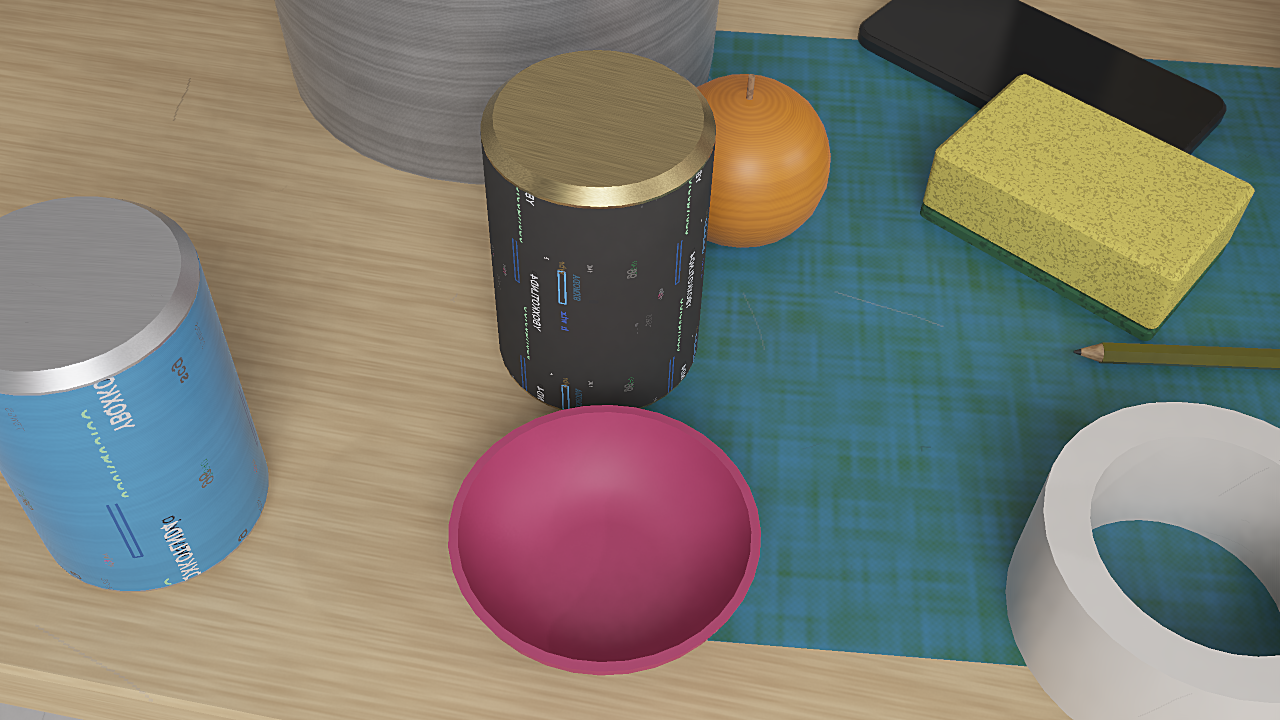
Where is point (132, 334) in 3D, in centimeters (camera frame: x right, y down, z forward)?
(-13.5, -0.7, 35.0)

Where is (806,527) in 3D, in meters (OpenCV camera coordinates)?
(0.056, 0.057, 0.446)

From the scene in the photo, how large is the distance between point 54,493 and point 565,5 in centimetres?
24.6

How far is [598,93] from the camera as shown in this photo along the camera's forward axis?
41.8 centimetres

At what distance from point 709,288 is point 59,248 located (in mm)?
240

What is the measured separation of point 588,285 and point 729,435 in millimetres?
88

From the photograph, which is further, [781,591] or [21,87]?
[21,87]

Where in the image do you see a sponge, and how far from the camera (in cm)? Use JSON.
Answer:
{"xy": [1084, 204], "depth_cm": 49.8}

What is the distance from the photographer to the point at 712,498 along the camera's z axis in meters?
0.432

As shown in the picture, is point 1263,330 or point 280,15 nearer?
point 1263,330

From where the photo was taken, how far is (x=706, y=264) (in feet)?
1.719

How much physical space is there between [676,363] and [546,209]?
0.094 m

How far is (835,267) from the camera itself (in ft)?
1.721

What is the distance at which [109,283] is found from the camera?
1.186ft

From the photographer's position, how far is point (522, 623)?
1.342ft

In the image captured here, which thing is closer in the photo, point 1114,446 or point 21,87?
point 1114,446

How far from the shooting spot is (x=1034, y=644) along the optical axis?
16.01 inches

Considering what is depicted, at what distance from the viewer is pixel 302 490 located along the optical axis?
0.451 m
